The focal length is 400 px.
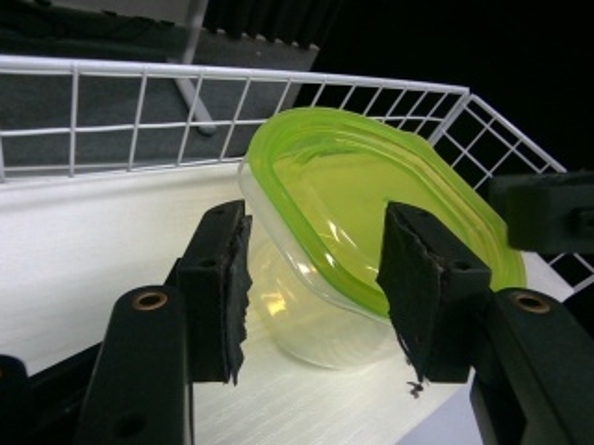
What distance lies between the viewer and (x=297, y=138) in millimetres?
155

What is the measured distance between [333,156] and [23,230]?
12.3 cm

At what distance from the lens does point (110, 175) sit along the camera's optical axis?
178 millimetres

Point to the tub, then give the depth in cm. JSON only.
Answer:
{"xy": [331, 186], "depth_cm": 16.6}

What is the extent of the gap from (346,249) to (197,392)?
72 mm

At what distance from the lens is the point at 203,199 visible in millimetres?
194

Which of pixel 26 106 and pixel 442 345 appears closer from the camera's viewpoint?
pixel 442 345

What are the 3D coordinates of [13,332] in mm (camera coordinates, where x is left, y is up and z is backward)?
(88, -34, -120)

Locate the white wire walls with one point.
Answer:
(71, 91)

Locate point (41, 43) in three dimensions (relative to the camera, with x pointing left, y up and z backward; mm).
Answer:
(993, 698, -1512)

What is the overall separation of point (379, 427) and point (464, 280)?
0.105 metres

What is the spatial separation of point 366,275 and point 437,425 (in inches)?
13.02

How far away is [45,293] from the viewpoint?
0.435 ft

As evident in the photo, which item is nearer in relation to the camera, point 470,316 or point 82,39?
point 470,316

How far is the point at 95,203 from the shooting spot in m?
0.165

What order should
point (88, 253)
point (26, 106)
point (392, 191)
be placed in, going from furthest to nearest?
point (26, 106)
point (392, 191)
point (88, 253)

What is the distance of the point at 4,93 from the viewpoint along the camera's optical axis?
1372 mm

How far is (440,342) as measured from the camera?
2.86 inches

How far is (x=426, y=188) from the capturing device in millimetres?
180
